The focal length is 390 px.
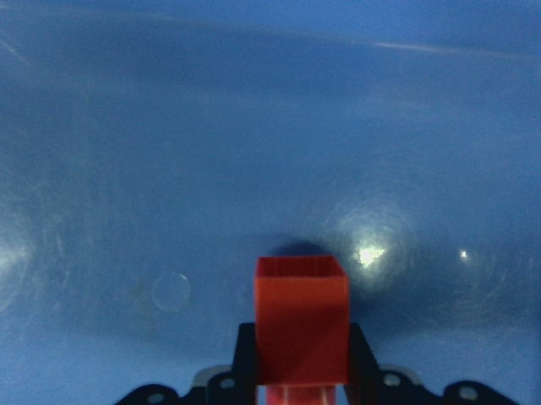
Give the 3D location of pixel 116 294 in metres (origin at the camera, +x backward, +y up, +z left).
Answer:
(-0.164, -0.039, 0.066)

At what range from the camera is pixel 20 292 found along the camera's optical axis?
0.526 ft

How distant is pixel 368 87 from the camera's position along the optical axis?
0.17m

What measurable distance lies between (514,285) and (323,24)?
14.4cm

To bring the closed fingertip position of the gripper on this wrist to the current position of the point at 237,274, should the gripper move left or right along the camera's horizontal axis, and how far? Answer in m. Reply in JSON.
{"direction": "left", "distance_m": 0.027}

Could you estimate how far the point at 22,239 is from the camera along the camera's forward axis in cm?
15.8

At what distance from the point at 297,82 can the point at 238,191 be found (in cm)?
5.2

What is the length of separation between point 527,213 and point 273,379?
135mm

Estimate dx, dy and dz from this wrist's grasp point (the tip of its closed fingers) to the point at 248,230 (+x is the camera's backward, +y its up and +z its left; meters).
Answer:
(-0.006, 0.046, 0.023)

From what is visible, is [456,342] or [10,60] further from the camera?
[456,342]

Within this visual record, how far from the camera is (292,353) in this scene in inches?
5.36

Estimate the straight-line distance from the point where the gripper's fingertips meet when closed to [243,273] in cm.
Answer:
3.8

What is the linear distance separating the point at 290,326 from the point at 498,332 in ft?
0.36

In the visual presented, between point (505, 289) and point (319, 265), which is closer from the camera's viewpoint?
point (319, 265)

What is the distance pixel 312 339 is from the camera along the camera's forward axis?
13.6 cm

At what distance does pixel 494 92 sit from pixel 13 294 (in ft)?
0.73

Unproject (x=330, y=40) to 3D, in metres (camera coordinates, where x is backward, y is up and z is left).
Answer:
(-0.159, 0.066, -0.023)

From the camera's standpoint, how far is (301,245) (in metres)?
0.17

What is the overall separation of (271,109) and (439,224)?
90mm

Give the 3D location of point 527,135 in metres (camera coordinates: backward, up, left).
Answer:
(-0.174, 0.030, -0.113)

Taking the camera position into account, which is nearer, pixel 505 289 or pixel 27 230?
pixel 27 230

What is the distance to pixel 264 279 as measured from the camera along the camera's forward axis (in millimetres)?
136

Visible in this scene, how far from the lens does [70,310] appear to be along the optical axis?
16.3 cm

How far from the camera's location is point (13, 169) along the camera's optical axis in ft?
0.51

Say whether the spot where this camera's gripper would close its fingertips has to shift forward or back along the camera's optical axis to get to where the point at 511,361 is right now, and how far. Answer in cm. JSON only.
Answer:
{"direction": "forward", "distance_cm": 2.2}
